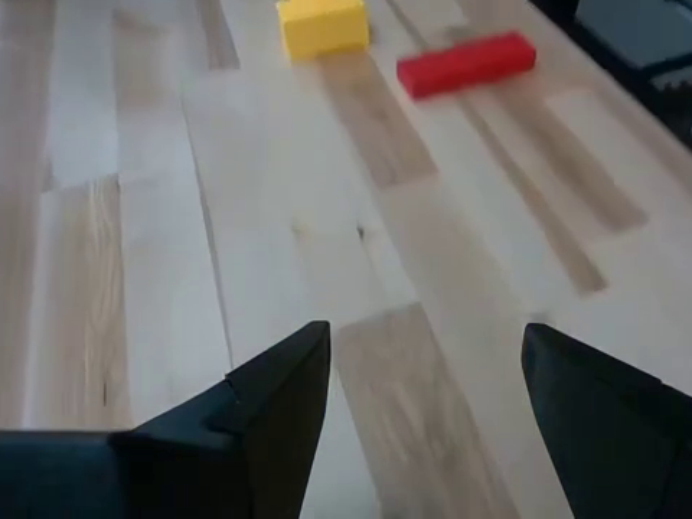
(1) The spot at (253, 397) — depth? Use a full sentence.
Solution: As far as I can tell, the spot at (253, 397) is 7.0 cm from the camera.
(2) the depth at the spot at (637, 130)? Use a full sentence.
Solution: Looking through the camera, the spot at (637, 130) is about 26.7 cm away.
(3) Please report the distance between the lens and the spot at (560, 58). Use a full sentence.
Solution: In this image, the depth of the spot at (560, 58) is roughly 31.5 cm.
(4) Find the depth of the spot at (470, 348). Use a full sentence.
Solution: The distance between the lens and the spot at (470, 348) is 20.2 cm.
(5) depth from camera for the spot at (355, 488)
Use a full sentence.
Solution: Measured from the camera, the spot at (355, 488) is 17.5 cm away.
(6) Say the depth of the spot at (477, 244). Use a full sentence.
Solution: As far as I can tell, the spot at (477, 244) is 23.3 cm from the camera.
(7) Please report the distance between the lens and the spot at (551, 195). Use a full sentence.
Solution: The spot at (551, 195) has a depth from the camera of 24.6 cm.
